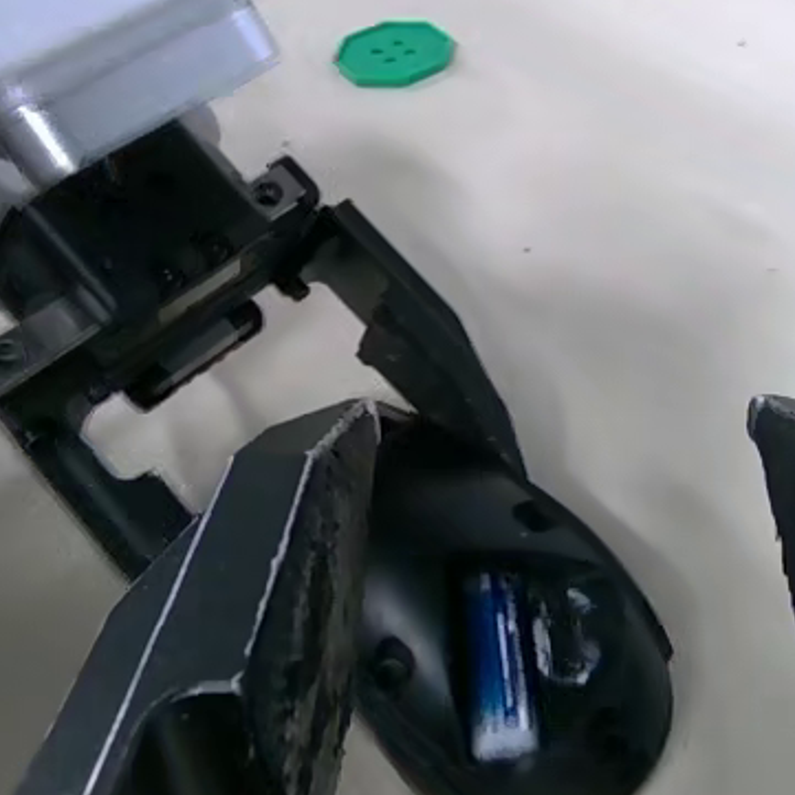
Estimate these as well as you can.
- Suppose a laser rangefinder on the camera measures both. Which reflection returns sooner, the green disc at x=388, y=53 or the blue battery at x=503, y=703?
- The blue battery
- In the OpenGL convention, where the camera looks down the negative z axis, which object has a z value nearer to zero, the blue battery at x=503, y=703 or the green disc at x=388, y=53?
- The blue battery
